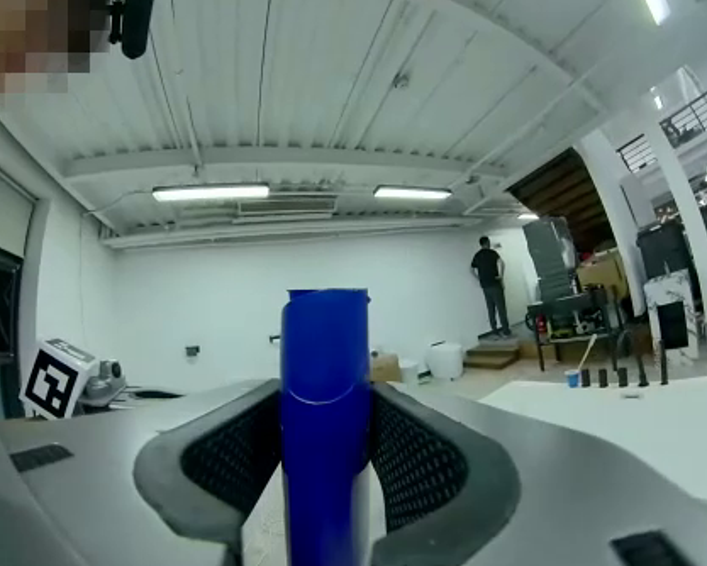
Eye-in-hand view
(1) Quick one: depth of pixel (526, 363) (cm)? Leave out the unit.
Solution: 341.3
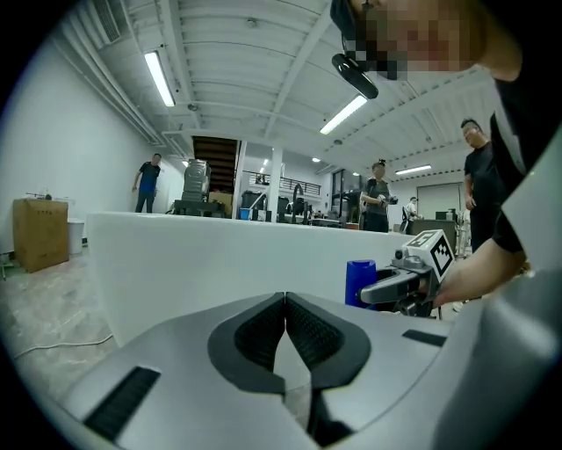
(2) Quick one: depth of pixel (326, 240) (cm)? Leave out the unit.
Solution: 28.8
